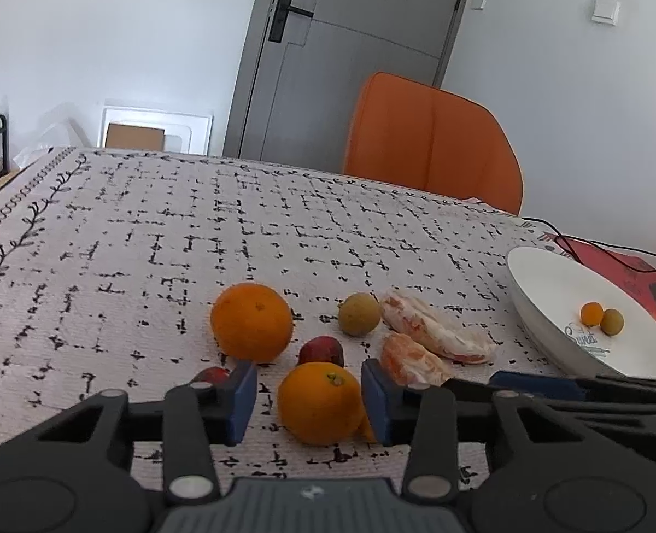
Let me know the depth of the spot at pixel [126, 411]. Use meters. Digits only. 0.082
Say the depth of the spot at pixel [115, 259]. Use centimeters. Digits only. 24.4
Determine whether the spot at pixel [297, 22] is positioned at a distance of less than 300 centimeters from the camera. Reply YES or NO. YES
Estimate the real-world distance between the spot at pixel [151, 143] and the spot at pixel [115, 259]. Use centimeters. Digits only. 144.9
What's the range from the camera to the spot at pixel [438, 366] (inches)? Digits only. 8.4
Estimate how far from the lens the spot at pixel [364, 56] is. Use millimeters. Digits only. 1563
